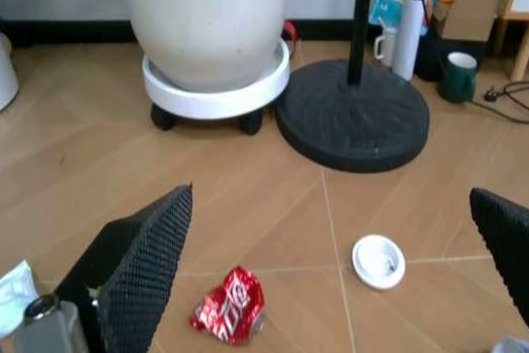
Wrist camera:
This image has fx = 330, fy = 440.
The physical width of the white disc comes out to 4 inches.
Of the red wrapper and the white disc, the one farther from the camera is the white disc.
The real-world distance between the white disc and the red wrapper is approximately 11 inches.
